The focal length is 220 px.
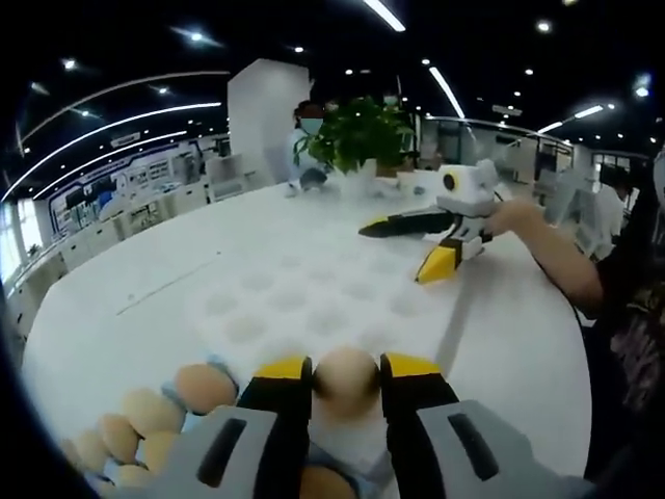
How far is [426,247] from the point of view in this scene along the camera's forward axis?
29.1 cm

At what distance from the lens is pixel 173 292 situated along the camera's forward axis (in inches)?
10.42

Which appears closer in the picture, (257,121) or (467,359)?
(467,359)

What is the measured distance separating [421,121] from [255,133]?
162.28 inches

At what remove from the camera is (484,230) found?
0.239 m

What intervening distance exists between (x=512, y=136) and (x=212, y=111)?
715.8cm

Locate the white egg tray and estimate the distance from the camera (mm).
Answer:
[313,301], 205 mm

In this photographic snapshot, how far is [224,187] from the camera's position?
235.5 centimetres

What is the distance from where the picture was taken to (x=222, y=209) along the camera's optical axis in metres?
0.726

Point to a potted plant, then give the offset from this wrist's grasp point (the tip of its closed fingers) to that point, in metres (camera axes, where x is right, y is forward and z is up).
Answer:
[362,133], offset (0.065, 0.458, 0.407)

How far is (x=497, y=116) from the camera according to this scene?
3.608 meters

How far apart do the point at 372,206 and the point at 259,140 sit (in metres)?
2.879

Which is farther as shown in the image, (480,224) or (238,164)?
(238,164)

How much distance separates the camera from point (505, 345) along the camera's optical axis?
15.9 centimetres

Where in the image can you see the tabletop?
(135,281)

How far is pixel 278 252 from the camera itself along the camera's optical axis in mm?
370

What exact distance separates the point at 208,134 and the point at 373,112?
16.868 ft

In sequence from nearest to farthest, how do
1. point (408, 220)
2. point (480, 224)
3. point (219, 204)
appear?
point (480, 224) < point (408, 220) < point (219, 204)

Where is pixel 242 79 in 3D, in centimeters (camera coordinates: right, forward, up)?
(-160.4, 247.5, 283.9)

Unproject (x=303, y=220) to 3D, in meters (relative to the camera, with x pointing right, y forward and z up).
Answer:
(-0.088, 0.517, 0.078)
